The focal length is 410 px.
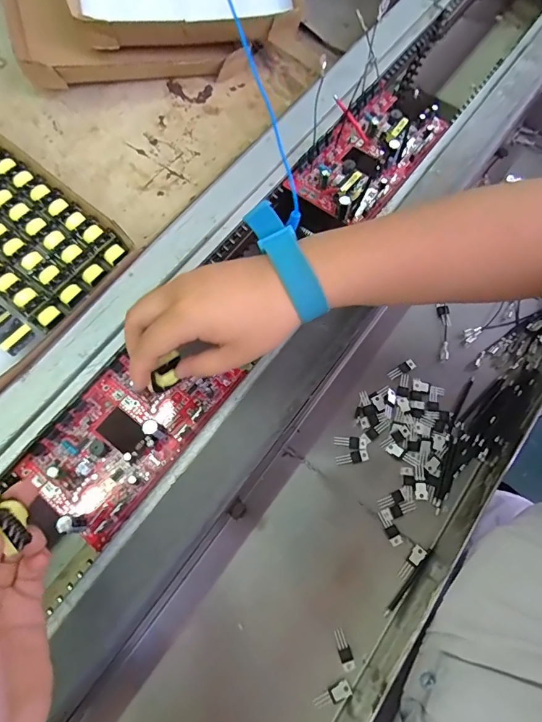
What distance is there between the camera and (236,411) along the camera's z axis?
0.314 m

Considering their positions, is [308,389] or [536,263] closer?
[536,263]

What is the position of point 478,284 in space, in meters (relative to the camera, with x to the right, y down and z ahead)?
(0.137, -0.050, 0.270)

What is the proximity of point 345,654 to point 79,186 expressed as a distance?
0.475 meters

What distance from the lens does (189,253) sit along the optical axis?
1.187 feet

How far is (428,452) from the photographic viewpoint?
1.156 feet

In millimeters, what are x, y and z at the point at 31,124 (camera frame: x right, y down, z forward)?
(-245, -242, 419)

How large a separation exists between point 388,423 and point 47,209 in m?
0.356

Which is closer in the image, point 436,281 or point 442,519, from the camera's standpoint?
point 436,281

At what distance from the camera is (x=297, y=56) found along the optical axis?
1.575 ft

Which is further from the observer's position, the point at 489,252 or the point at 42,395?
the point at 42,395

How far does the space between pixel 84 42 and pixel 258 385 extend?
0.391 m

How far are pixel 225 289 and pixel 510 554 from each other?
0.232 metres

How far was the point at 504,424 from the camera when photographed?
0.356 m

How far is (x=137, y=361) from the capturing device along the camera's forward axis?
0.840 ft

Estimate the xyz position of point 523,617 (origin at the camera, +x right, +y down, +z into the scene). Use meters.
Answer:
(0.131, 0.133, 0.212)

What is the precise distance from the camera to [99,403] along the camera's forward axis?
32.7 centimetres

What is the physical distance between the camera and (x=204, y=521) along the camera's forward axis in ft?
0.950

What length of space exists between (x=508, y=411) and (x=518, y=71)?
0.357 metres

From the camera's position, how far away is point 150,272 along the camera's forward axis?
1.160ft

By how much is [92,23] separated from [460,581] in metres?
0.560

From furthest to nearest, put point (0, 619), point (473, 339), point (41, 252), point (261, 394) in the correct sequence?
point (473, 339) → point (41, 252) → point (261, 394) → point (0, 619)

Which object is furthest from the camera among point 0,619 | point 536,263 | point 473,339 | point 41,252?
point 473,339
